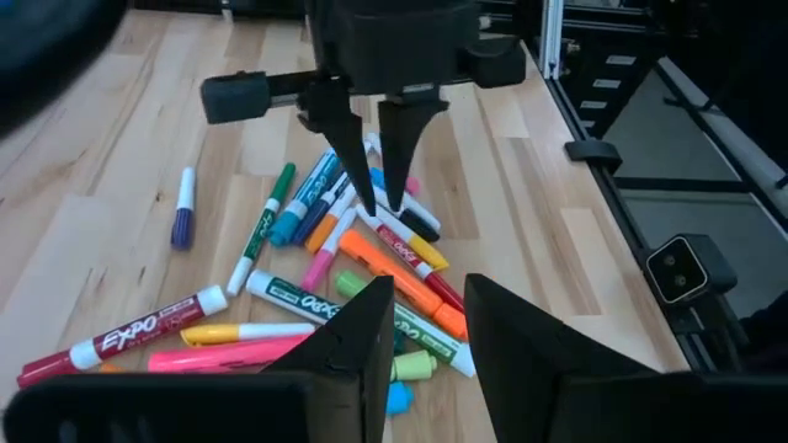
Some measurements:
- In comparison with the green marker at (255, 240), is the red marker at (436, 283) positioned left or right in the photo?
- Right
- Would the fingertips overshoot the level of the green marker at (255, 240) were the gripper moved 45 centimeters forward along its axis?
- Yes
